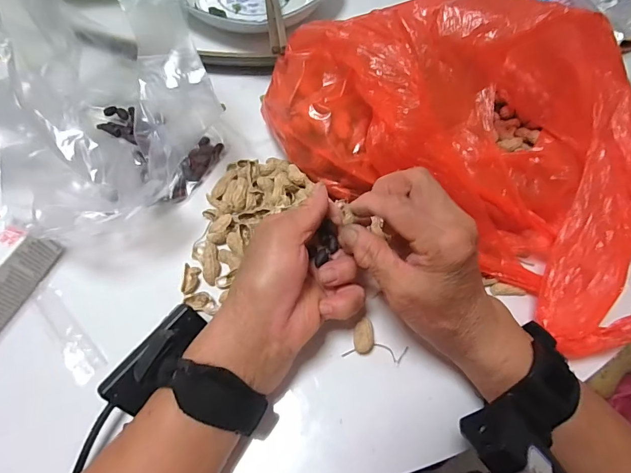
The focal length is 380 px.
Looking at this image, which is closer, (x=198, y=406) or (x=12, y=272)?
(x=198, y=406)

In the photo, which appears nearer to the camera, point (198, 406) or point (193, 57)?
point (198, 406)

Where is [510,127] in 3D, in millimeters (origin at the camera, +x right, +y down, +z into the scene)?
(199, -111, 365)

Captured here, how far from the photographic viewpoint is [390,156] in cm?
26.7

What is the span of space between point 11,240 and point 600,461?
1.350 ft

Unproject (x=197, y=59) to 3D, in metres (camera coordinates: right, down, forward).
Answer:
(-0.083, -0.128, 0.277)

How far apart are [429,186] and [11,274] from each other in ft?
0.985

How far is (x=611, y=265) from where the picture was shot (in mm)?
279

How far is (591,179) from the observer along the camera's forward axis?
0.898 ft

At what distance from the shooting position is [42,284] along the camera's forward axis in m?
0.318

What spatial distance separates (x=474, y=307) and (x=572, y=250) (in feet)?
0.385

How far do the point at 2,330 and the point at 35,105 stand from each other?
17.1 centimetres

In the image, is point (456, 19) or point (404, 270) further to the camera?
point (456, 19)

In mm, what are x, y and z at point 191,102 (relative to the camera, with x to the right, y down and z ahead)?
(-90, -100, 287)

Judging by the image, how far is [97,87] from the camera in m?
0.406

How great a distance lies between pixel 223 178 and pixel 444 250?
0.226m

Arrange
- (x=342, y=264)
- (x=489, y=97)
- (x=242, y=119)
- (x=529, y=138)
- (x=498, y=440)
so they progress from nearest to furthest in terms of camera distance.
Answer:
(x=498, y=440), (x=342, y=264), (x=489, y=97), (x=529, y=138), (x=242, y=119)

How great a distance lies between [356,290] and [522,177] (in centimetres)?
16.8

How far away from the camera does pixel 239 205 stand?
1.130 feet

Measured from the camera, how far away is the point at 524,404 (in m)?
0.220

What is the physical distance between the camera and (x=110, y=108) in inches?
15.76

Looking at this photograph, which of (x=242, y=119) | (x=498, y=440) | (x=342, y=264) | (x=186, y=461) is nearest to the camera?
(x=498, y=440)

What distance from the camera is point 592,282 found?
282 mm
